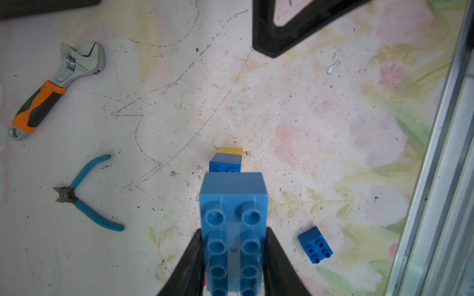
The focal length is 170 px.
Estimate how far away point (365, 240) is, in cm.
24.0
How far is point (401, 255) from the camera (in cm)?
23.9
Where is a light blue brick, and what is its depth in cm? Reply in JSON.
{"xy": [231, 205], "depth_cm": 7.4}
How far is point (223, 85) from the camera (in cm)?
22.7
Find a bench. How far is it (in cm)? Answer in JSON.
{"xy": [307, 115], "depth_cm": 22.3}
